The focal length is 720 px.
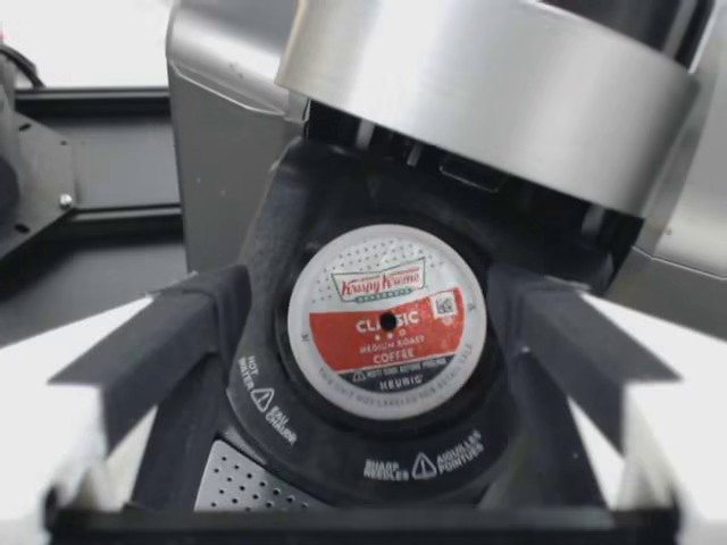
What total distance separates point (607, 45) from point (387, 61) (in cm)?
4.3

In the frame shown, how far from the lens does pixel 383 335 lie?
183 mm

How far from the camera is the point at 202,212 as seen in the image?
0.984 feet

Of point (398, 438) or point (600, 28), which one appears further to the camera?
point (398, 438)

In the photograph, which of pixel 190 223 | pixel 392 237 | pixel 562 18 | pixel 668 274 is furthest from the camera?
pixel 190 223

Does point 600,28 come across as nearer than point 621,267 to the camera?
Yes

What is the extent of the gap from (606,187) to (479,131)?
0.101 feet

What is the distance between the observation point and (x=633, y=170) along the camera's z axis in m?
0.16

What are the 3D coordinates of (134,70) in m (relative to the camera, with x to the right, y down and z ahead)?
(-0.230, -0.217, 0.739)

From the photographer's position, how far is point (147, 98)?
67.3cm

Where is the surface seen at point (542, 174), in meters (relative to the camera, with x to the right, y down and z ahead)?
(0.037, -0.022, 0.146)

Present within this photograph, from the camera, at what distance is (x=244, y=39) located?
24.5 cm

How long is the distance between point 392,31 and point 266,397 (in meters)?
0.10

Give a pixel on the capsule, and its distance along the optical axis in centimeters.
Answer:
(386, 321), 18.3 centimeters

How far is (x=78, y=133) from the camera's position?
64.2 cm

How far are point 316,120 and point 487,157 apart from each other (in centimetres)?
7.6

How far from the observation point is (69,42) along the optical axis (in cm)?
75.2

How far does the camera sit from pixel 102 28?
0.78 meters
